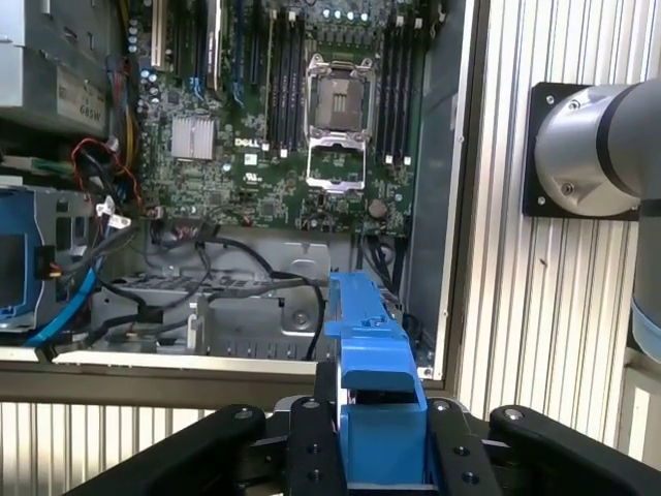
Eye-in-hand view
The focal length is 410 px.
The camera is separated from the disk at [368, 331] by 12.8 cm.
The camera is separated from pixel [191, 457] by 8.9 cm.
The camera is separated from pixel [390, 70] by 45.7 cm.
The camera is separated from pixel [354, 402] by 10.7 cm.
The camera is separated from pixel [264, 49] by 44.6 cm.
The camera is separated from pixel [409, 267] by 47.5 cm.
